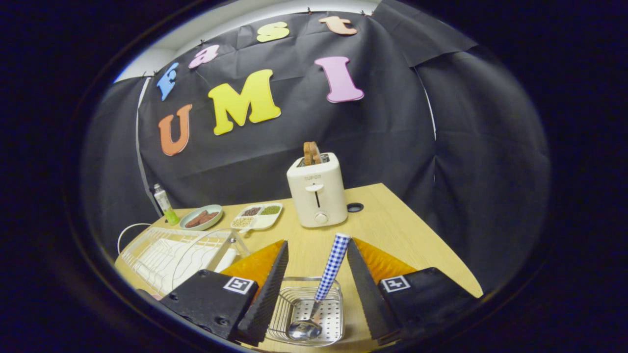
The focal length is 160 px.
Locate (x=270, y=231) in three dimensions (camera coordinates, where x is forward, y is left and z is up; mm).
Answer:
(379, 124, -151)

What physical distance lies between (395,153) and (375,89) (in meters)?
0.317

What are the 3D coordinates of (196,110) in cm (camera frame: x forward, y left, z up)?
(52.5, 60.6, 40.7)

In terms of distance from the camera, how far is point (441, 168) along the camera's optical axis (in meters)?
0.552

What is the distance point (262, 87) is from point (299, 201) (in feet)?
1.861

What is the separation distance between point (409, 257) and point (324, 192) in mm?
214

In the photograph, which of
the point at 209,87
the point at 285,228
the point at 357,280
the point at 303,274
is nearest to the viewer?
the point at 357,280

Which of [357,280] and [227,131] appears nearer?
[357,280]

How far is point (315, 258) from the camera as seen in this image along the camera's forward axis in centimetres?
26.7

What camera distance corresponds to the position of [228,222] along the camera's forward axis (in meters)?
0.463

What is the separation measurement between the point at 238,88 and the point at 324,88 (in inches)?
14.95

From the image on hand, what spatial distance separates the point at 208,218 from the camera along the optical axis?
46.3cm

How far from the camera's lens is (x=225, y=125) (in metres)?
0.564

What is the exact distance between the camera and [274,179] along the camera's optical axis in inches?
24.83

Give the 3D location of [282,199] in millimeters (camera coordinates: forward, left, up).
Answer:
(652, 152, -88)

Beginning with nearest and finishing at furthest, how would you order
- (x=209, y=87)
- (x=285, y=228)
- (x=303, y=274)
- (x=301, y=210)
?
(x=303, y=274)
(x=301, y=210)
(x=285, y=228)
(x=209, y=87)

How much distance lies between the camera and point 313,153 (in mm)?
372

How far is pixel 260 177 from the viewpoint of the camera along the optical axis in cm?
63.0

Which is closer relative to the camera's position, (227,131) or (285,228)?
(285,228)

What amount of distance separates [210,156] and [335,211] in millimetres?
637

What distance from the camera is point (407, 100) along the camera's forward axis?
509mm

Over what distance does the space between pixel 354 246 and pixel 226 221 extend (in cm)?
50.1

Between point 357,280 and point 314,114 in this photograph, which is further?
point 314,114
